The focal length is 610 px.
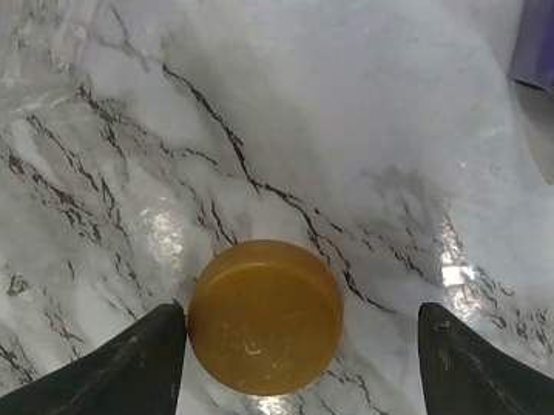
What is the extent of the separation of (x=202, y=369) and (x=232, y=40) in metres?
0.088

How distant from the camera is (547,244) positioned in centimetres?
15.3

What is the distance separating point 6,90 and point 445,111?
102mm

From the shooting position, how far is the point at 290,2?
142mm

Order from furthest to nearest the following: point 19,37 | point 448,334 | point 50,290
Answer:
point 50,290, point 19,37, point 448,334

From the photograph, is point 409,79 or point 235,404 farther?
point 235,404

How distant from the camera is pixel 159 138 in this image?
0.153m

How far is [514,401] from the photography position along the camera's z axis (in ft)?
0.265

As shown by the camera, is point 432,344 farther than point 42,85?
No

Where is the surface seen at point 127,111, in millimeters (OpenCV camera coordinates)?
(-36, -23, 152)

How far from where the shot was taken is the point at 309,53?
14.5cm

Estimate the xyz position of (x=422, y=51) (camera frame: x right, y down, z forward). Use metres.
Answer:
(0.034, -0.037, 0.143)

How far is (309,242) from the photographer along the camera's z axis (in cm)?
15.7

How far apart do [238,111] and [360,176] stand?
34 mm

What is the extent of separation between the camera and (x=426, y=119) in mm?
147

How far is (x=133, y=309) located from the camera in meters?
0.166

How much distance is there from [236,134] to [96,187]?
1.52 inches

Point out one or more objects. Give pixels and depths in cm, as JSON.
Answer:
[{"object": "marble table", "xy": [335, 65], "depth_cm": 14.5}]
